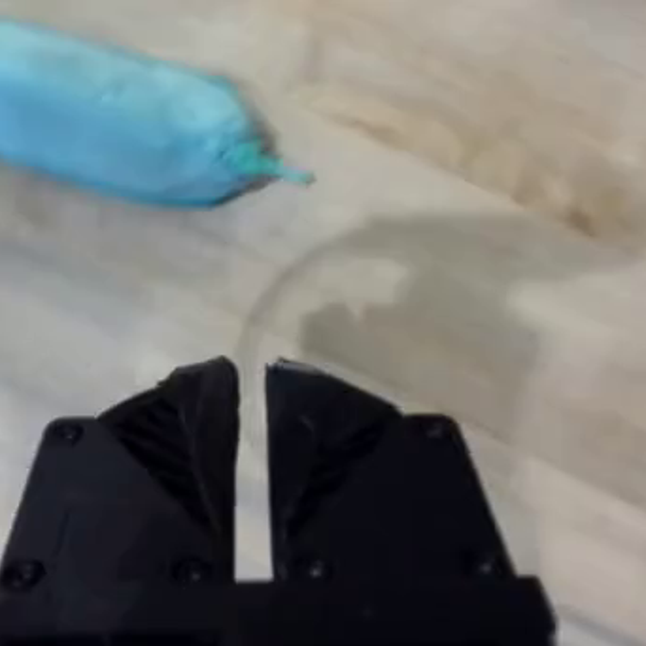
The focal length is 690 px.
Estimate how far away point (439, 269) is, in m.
0.42
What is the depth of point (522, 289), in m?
0.42
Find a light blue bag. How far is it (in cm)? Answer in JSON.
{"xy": [93, 114], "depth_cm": 36.7}
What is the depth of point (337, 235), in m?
0.43
